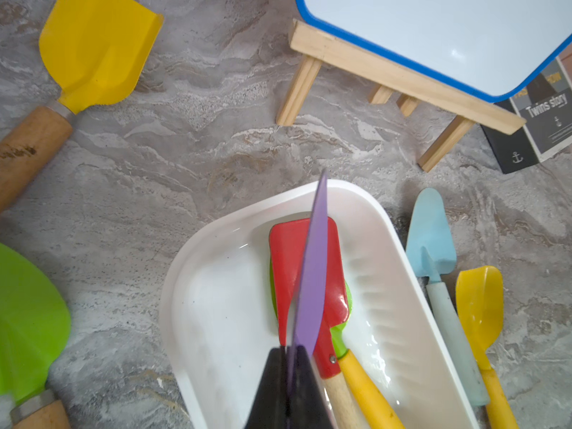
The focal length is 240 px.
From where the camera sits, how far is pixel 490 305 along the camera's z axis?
0.264m

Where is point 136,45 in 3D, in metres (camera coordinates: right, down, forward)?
(-0.117, -0.123, 0.191)

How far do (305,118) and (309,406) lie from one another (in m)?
0.233

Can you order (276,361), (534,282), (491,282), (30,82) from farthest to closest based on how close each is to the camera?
(534,282) → (491,282) → (30,82) → (276,361)

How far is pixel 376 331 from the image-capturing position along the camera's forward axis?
0.726 feet

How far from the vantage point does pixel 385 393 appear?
22.0 centimetres

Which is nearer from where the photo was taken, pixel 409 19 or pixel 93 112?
pixel 409 19

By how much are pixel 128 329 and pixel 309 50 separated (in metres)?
0.220

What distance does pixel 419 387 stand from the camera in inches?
7.78

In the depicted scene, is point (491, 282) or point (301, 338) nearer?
point (301, 338)

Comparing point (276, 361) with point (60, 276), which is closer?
point (276, 361)

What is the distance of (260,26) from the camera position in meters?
0.253

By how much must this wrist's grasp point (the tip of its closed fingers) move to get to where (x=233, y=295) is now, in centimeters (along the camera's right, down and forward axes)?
(-4.2, 0.9, 9.8)

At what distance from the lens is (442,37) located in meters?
0.174

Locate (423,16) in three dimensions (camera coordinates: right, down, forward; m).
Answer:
(0.093, -0.125, 0.165)

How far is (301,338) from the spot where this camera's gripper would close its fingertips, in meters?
0.008

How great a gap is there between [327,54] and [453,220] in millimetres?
242

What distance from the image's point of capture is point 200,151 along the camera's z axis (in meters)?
0.208

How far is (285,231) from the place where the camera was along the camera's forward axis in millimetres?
190

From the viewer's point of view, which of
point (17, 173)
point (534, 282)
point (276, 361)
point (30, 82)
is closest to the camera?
point (276, 361)

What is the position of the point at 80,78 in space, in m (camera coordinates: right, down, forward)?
(-0.150, -0.093, 0.178)

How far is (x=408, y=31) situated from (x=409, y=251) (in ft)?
0.597

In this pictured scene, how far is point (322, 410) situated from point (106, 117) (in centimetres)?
23.1

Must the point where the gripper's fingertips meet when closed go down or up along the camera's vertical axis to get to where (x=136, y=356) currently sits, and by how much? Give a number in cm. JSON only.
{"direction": "down", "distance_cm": 4.1}

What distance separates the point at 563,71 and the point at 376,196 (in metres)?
0.384

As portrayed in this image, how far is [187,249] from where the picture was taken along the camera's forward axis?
0.132 metres

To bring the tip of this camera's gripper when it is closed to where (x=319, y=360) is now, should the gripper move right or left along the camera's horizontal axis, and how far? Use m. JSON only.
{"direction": "right", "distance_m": 0.026}
